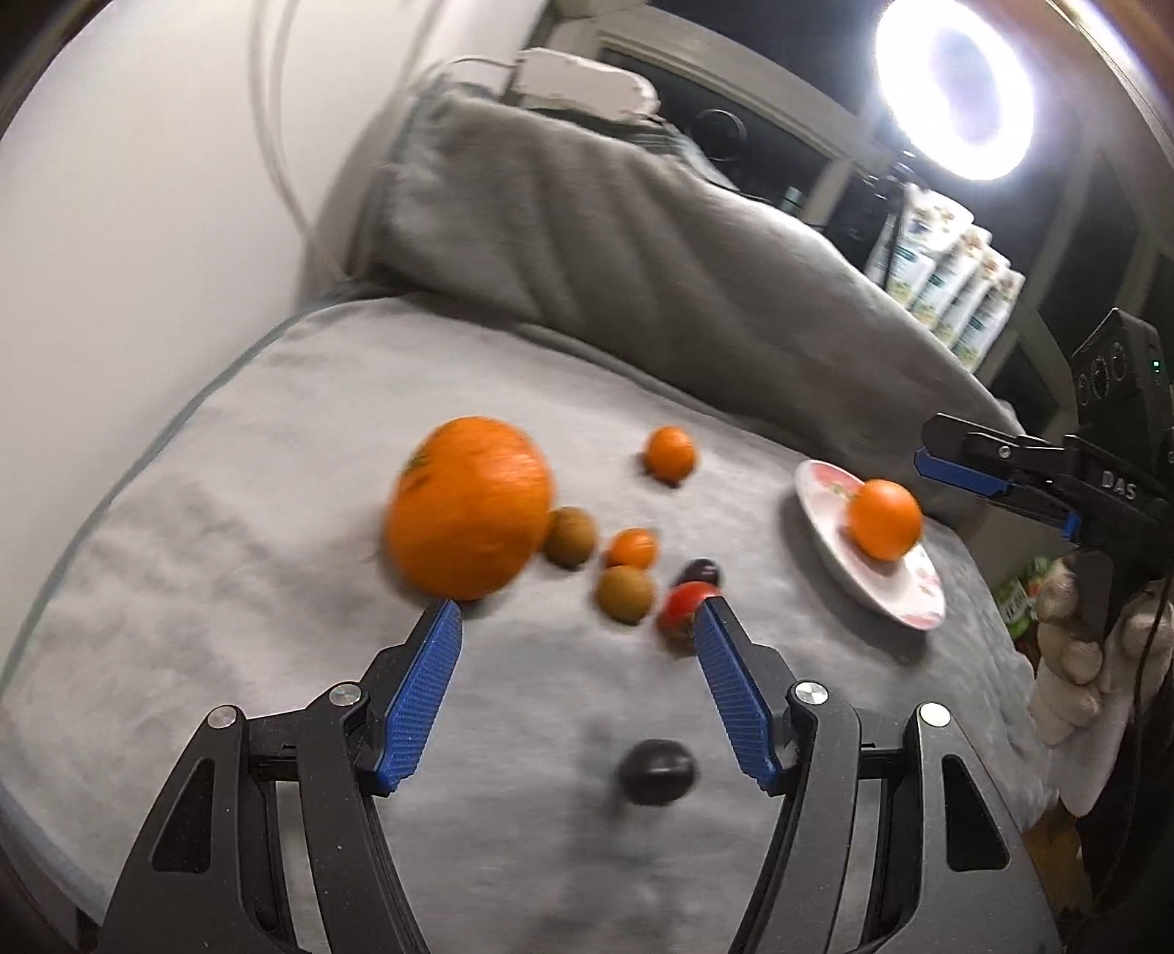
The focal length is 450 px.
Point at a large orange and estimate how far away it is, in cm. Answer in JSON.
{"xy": [467, 521], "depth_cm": 14.7}
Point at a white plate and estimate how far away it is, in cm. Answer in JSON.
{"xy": [902, 588], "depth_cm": 30.2}
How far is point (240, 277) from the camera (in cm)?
20.0
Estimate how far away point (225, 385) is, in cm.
20.7
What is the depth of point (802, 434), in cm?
42.4
